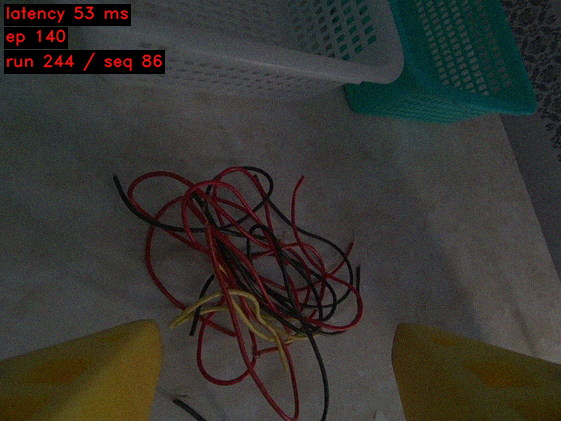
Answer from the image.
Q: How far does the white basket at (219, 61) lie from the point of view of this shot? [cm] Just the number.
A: 19.9
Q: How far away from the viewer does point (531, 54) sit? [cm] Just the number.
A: 63.2
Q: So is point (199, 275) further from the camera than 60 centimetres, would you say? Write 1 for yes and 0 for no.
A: 0
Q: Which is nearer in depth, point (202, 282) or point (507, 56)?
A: point (202, 282)
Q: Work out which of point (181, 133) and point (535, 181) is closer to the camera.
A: point (181, 133)
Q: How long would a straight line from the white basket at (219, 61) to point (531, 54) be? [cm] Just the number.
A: 69.8
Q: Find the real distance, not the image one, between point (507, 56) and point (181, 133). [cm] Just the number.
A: 43.9
